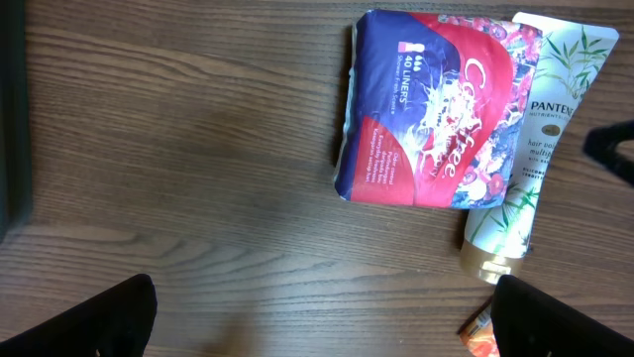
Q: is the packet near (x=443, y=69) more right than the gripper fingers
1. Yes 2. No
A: 1
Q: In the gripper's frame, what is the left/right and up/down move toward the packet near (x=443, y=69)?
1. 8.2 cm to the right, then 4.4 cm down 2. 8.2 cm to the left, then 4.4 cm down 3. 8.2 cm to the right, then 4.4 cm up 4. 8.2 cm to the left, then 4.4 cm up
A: 3
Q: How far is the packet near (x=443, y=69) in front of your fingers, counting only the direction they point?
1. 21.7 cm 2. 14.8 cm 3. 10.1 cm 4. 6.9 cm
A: 2
